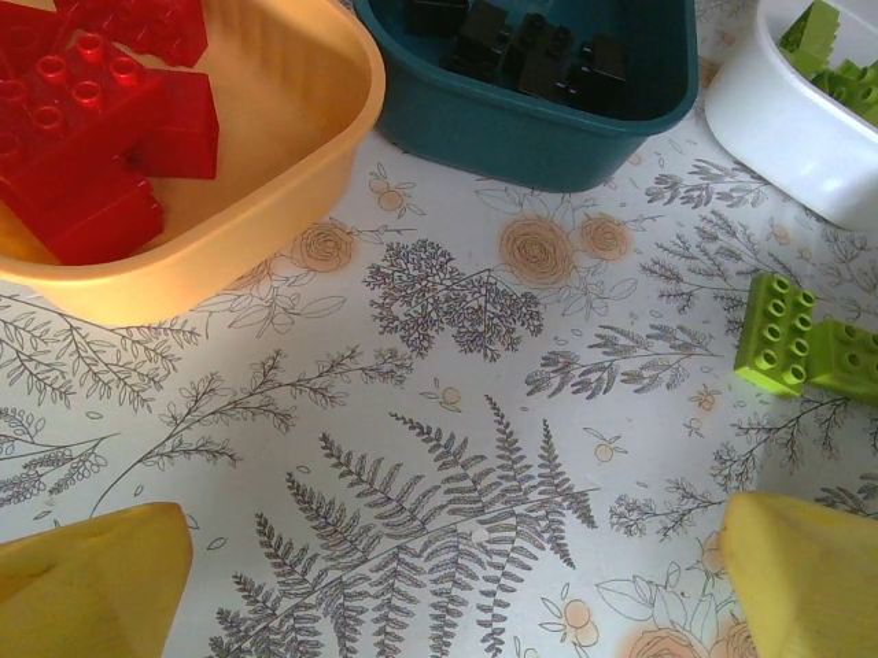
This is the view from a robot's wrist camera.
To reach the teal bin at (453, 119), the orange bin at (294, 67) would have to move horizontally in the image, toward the right.
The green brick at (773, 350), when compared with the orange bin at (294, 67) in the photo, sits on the right.
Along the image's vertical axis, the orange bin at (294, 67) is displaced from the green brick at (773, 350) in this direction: up.
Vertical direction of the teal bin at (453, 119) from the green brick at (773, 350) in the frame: up
